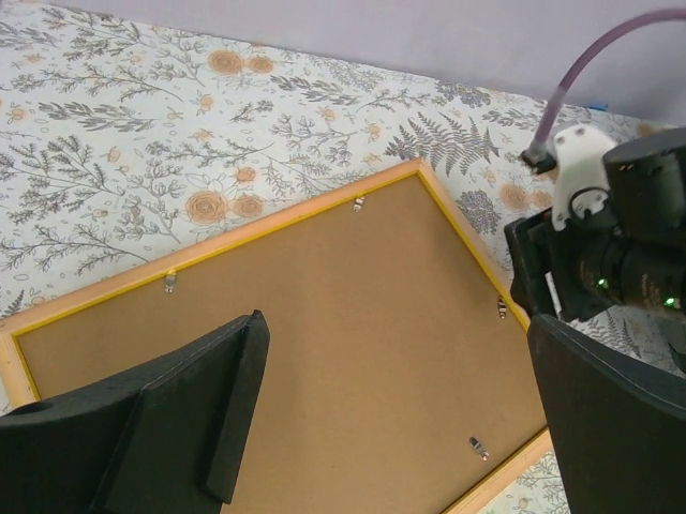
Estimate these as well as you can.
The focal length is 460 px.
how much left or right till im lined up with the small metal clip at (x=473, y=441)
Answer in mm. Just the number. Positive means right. 67
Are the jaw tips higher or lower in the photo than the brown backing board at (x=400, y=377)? Higher.
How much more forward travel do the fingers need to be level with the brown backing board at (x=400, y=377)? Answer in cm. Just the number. 11.6
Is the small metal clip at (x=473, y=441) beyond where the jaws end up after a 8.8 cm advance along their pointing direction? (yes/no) No.
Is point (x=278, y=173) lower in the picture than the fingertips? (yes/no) No.
